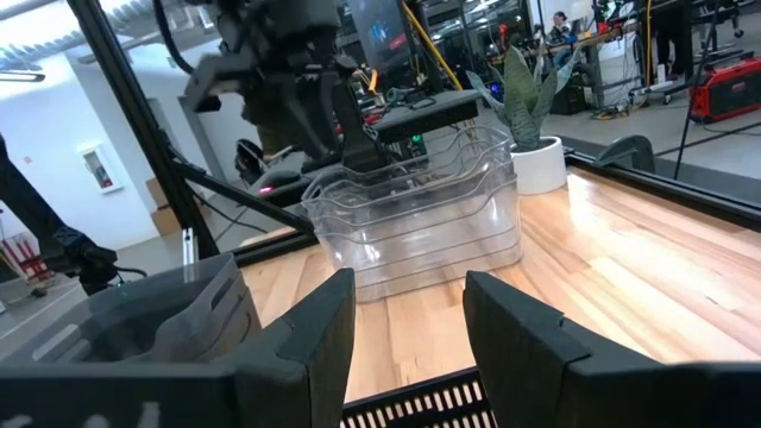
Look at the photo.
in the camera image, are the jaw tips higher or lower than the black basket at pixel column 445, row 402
Higher.
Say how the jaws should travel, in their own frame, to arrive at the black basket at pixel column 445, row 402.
Right by 3.5 centimeters, down by 15.5 centimeters, forward by 10.4 centimeters.
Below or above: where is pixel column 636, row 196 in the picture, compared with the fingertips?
Above.
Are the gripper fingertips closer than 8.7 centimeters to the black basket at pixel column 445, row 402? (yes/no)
No.
